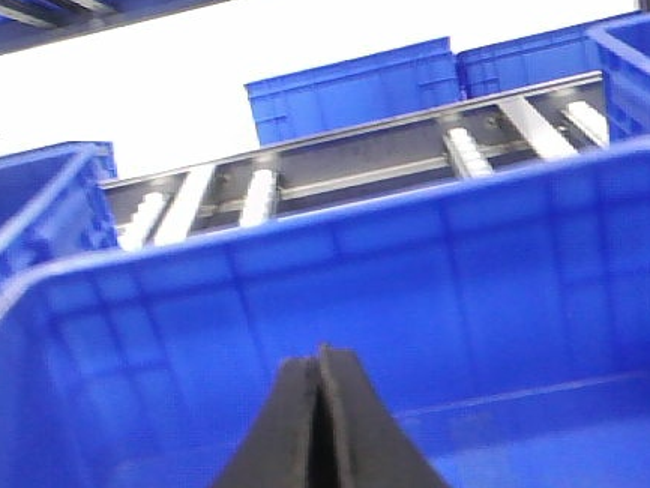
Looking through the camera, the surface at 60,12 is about 2019 mm away.
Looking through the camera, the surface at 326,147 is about 1141 mm away.
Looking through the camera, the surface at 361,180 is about 1145 mm away.
